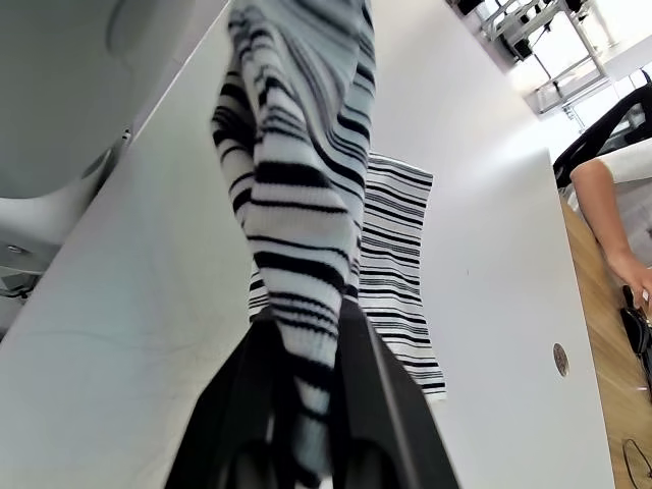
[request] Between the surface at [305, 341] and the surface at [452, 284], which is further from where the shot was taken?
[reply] The surface at [452, 284]
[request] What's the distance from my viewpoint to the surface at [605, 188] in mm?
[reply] 740 mm
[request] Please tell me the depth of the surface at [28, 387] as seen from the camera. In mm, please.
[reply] 135 mm
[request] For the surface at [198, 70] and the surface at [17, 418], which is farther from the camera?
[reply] The surface at [198, 70]
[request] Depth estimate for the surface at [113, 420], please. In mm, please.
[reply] 147 mm
